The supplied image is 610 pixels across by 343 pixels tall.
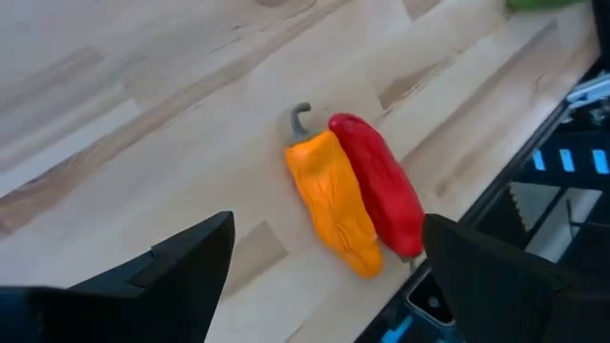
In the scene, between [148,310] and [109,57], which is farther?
[109,57]

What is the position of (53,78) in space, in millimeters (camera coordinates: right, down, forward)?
(-122, -46, 147)

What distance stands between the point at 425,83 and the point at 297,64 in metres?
0.121

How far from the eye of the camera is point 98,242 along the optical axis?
16.2cm

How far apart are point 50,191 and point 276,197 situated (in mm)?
121

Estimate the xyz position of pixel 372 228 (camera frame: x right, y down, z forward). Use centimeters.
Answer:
(4.4, 3.6, 20.9)

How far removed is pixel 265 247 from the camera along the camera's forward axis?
206mm

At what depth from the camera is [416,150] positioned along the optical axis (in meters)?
0.264

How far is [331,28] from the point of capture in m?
0.215

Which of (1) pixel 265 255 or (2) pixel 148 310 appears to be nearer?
(2) pixel 148 310

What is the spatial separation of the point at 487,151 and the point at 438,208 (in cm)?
8.6

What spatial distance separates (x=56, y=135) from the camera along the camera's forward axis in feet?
0.490

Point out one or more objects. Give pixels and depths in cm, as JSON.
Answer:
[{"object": "red pepper", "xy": [381, 181], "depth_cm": 20.9}, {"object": "orange pepper", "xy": [333, 204], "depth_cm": 19.4}]

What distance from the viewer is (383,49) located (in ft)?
0.783

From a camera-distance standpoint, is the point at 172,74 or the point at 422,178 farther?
the point at 422,178

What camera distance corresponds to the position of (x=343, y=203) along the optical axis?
0.640 feet

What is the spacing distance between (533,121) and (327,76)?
0.275 m

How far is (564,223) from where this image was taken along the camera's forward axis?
2162 mm
